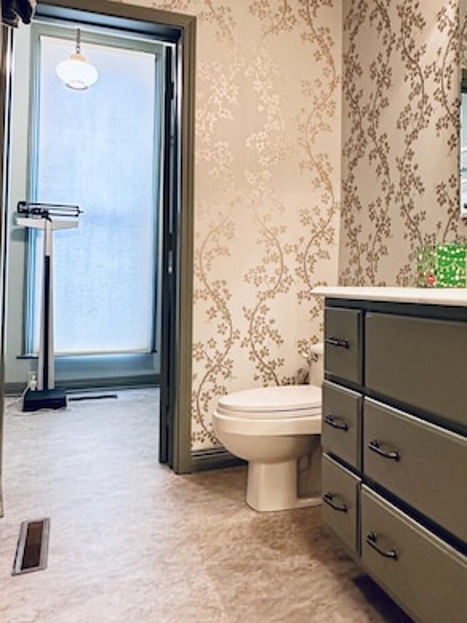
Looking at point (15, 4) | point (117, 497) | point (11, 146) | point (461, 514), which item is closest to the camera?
point (461, 514)

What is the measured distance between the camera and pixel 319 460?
240 cm

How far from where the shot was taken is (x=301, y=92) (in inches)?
107

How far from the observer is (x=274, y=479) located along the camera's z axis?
2.24 m

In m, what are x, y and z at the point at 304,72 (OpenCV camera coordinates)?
(0.36, -1.20, 2.71)

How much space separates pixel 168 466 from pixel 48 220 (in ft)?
7.31

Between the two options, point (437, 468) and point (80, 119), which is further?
point (80, 119)

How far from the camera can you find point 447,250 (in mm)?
1792

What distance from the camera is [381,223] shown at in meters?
2.42

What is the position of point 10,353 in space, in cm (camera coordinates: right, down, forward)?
(-166, 29, 453)

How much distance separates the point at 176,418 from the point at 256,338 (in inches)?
20.4

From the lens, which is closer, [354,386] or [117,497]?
[354,386]

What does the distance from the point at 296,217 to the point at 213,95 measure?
698mm

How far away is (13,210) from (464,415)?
13.0 feet

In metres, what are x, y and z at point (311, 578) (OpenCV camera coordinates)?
(0.24, 0.79, 1.73)

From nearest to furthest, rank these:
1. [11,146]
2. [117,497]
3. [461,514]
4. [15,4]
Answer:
[461,514], [15,4], [117,497], [11,146]

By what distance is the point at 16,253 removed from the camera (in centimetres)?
450

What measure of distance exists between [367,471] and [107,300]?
3.56 meters

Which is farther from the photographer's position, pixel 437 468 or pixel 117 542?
pixel 117 542

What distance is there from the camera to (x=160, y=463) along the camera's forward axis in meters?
2.85

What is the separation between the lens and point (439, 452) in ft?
3.78

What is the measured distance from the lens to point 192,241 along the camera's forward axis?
8.57 ft

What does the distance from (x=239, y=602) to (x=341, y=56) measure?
8.02 feet
